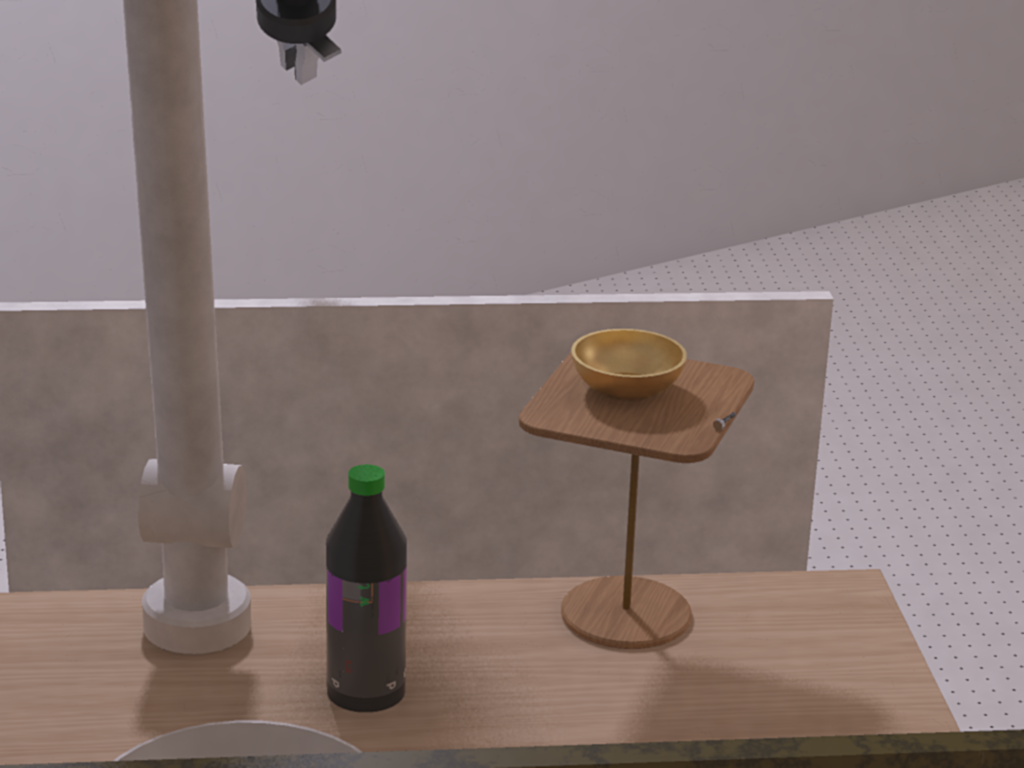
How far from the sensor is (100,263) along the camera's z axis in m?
4.271

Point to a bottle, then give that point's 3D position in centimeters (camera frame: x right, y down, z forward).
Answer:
[366,599], at (-12.0, 17.7, 184.8)

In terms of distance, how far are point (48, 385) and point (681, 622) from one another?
0.714 meters

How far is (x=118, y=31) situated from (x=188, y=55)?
2.469 m

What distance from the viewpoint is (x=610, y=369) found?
198.9 centimetres

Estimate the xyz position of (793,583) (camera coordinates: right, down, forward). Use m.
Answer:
(0.264, 0.187, 2.112)

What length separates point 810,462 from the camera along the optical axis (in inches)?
95.55

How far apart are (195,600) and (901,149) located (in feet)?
12.129

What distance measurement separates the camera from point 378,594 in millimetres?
1849

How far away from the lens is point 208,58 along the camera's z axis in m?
4.235

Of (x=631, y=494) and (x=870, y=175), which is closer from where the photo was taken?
(x=631, y=494)

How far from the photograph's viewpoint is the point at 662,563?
8.079 ft

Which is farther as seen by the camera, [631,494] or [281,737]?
[631,494]

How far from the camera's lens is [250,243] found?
14.578ft

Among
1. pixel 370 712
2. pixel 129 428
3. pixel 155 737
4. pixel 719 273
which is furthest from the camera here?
pixel 719 273

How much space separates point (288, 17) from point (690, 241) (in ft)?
9.683

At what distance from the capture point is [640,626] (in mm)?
2019

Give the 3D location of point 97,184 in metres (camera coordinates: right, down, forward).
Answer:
(-0.775, -0.373, 4.204)
